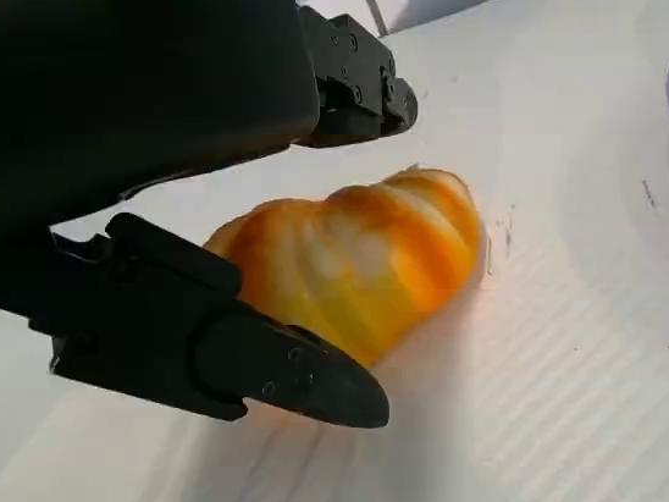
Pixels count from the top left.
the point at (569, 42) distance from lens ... 253 mm
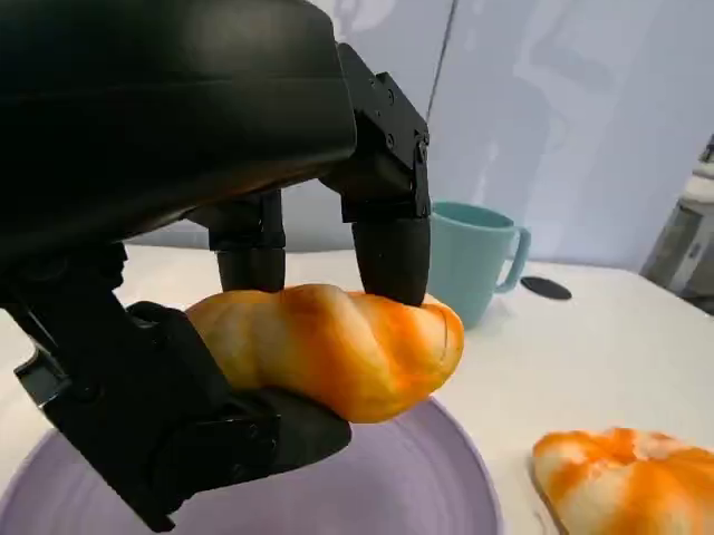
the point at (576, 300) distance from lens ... 462 mm
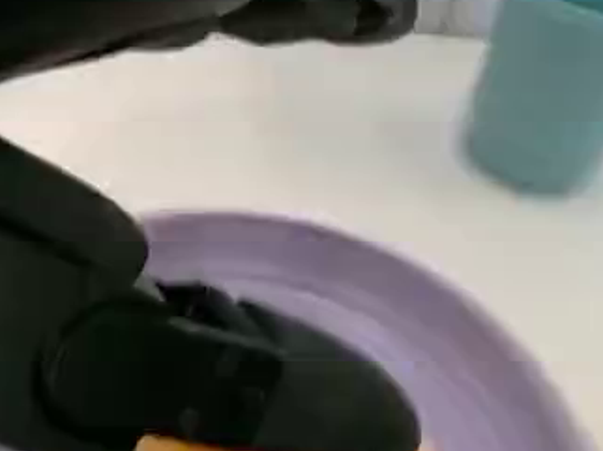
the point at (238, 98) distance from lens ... 376 mm
